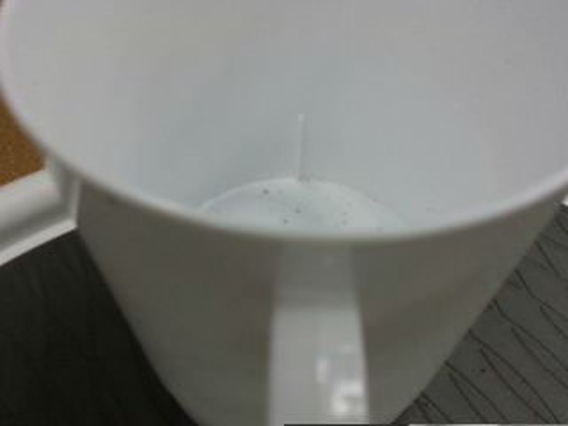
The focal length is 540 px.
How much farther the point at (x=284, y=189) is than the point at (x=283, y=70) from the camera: 2.2 centimeters.
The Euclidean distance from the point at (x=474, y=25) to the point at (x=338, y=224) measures 5.5 centimeters.
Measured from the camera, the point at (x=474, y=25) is 9.0 centimeters away.
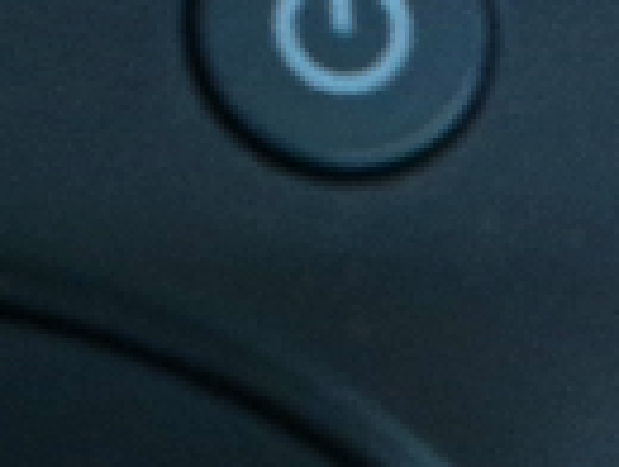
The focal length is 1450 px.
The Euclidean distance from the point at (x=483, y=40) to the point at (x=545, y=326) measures 1.2 centimeters.
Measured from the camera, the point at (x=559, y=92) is 6.0 centimeters away.
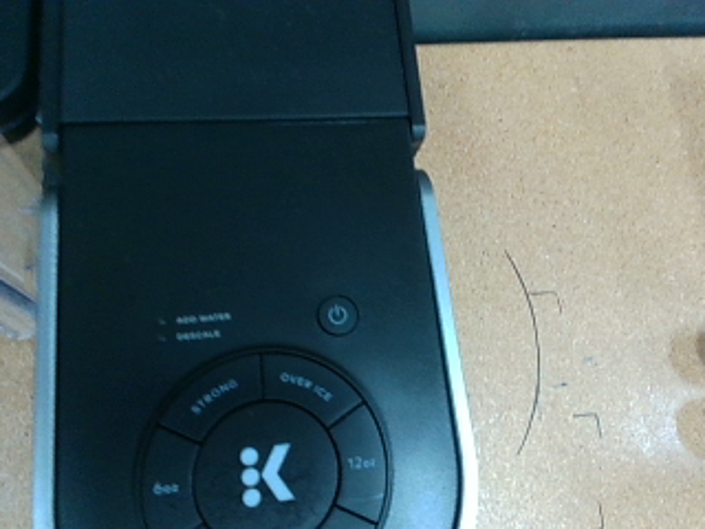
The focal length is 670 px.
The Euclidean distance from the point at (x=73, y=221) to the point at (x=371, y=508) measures 11.7 centimeters.
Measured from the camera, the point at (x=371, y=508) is 18.5 centimeters away.
